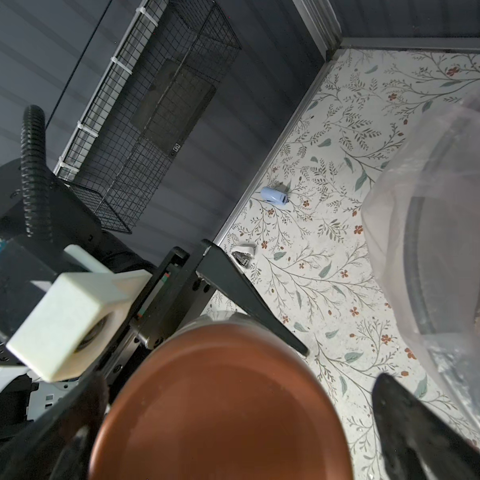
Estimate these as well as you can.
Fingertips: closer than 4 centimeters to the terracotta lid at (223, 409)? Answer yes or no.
yes

